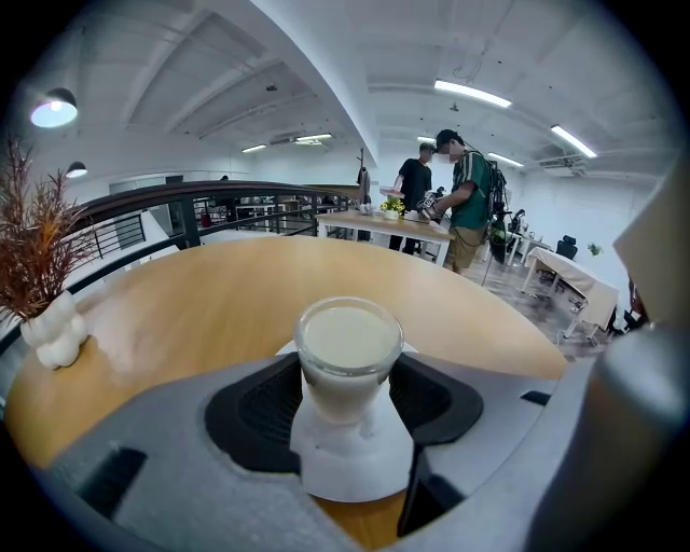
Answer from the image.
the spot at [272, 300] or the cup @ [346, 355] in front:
The cup @ [346, 355]
